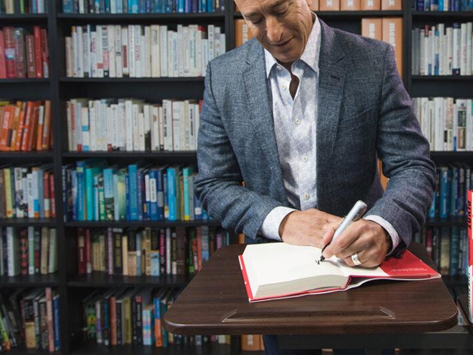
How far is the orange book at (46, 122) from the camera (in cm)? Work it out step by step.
Edge pixels: (48, 100), (46, 150)
Real size ≈ 26.7 cm
Apparent size = sqrt((48 - 46)^2 + (150 - 100)^2) = 50 px
Focal length ≈ 450 px
Depth = focal length * real size / apparent size = 450 * 26.7 / 50 = 240.3 cm
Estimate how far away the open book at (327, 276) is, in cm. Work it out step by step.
Edge pixels: (246, 291), (434, 270)
Real size ≈ 34.8 cm
Apparent size = sqrt((434 - 246)^2 + (291 - 270)^2) = 189 px
Depth = focal length * real size / apparent size = 450 * 34.8 / 189 = 82.9 cm
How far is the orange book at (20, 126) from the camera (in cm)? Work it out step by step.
Edge pixels: (22, 101), (15, 150)
Real size ≈ 26.2 cm
Apparent size = sqrt((22 - 15)^2 + (150 - 101)^2) = 49 px
Depth = focal length * real size / apparent size = 450 * 26.2 / 49 = 240.6 cm
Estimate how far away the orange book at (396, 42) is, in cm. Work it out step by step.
Edge pixels: (401, 17), (401, 75)
Real size ≈ 29.5 cm
Apparent size = 75 - 17 = 58 px
Depth = focal length * real size / apparent size = 450 * 29.5 / 58 = 228.9 cm
